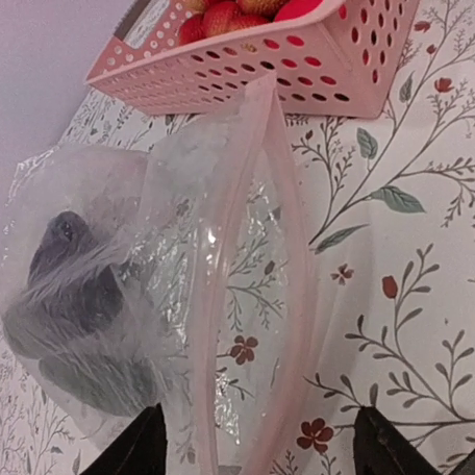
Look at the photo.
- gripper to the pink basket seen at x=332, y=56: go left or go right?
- Right
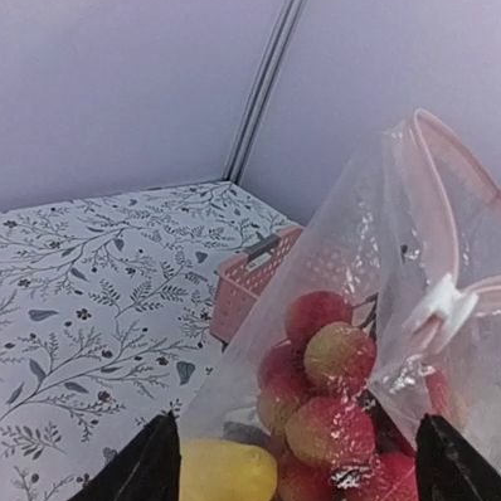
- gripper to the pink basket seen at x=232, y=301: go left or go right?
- Left
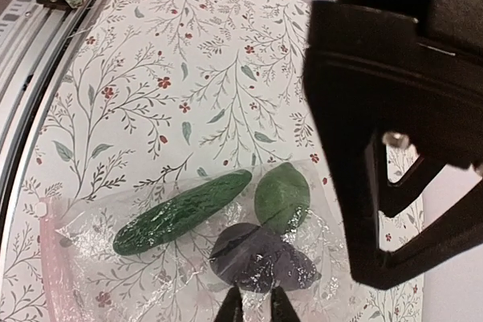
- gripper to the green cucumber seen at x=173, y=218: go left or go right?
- Left
